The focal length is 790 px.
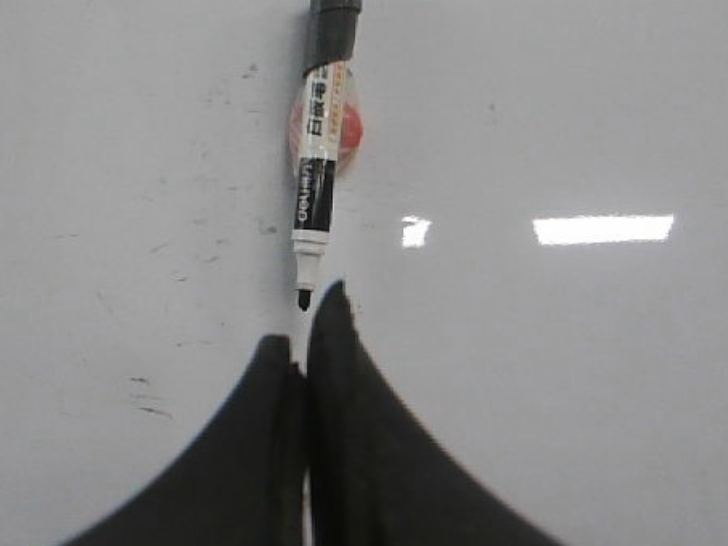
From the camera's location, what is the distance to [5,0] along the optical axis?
0.33 meters

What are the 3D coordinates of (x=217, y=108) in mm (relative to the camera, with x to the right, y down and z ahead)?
(-62, -70, 326)

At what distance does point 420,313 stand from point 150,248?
115 mm

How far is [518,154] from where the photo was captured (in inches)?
12.95

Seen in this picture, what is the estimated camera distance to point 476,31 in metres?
0.33

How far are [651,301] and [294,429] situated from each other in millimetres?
256

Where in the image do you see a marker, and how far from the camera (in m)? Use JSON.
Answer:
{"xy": [323, 134], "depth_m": 0.293}

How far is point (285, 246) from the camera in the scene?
1.071ft

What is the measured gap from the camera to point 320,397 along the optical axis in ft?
0.35

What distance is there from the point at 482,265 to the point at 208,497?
0.26 metres

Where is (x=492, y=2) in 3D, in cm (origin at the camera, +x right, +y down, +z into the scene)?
(5.4, -11.4, 33.0)

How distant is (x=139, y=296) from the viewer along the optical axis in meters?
0.32

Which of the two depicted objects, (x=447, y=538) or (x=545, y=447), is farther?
(x=545, y=447)

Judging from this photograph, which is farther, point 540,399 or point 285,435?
point 540,399

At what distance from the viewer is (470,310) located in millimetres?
328

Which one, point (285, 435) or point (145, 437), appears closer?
point (285, 435)

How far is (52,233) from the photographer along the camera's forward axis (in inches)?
12.74

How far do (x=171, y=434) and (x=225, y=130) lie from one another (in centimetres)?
12.7
